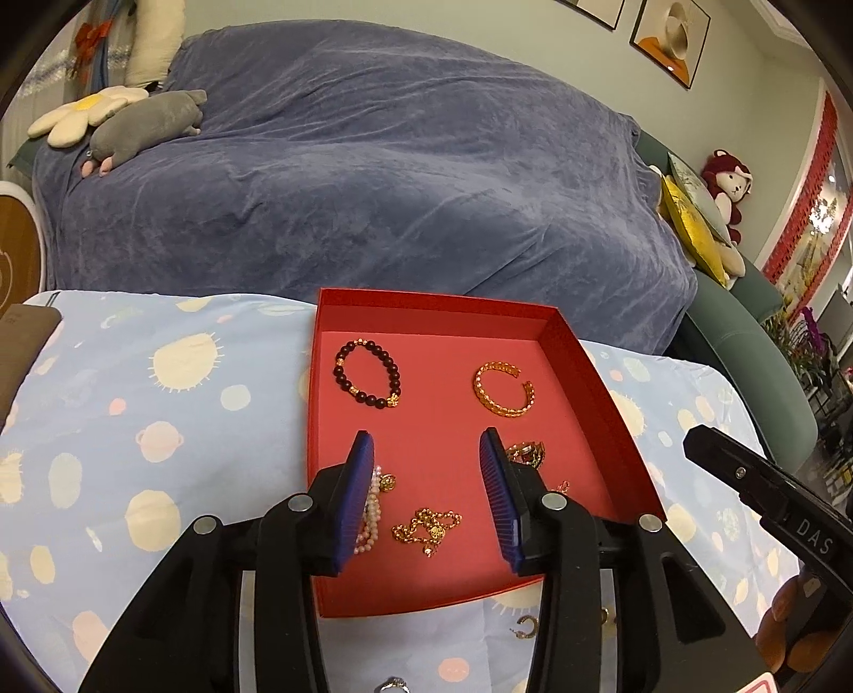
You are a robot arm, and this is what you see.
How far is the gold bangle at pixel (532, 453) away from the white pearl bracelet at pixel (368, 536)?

14 centimetres

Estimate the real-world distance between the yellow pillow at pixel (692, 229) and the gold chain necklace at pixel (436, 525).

144 centimetres

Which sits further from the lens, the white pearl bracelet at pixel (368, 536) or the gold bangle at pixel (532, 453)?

the gold bangle

